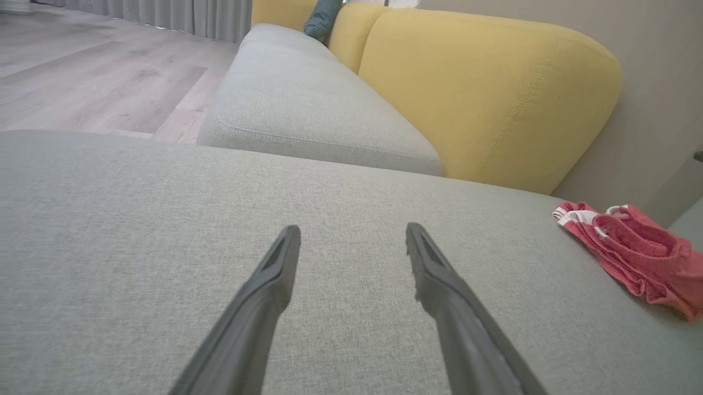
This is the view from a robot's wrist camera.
depth of the spot at 477,196
~0.413 meters
depth of the spot at 362,15
~1.508 meters
depth of the spot at 603,298
~0.280 meters
